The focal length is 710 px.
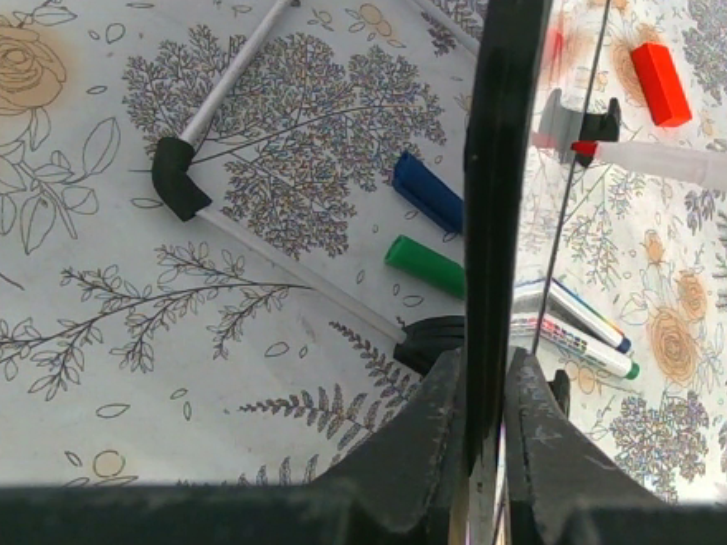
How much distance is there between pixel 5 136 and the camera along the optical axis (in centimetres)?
21.3

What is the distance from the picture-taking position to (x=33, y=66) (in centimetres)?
22.3

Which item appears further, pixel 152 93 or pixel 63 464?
pixel 152 93

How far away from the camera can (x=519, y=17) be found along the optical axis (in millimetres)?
76

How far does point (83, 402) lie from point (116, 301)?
2.9 cm

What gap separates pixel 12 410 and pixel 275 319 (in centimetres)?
7.6

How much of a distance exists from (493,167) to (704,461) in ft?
1.065

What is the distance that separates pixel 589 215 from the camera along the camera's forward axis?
1.138 ft

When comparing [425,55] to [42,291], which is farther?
[425,55]

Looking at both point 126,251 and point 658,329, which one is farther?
point 658,329

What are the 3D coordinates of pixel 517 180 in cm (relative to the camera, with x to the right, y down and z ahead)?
(1.8, -1.1, 8.1)

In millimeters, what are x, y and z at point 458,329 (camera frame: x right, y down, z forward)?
(36, 21, 264)

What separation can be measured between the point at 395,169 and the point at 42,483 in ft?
0.517

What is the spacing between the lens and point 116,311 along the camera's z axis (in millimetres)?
214

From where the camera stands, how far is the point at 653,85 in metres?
0.408

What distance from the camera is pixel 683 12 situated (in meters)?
0.478

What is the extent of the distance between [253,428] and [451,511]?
158 mm

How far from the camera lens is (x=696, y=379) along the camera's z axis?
35.7 centimetres

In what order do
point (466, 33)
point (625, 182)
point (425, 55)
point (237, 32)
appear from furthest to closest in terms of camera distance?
point (625, 182), point (466, 33), point (425, 55), point (237, 32)

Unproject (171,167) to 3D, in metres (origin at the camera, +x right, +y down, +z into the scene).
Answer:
(-0.057, -0.032, 0.231)

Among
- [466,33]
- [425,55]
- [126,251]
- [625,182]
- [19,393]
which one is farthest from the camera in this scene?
[625,182]

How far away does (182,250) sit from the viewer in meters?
0.229

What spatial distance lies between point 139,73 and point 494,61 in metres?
0.187
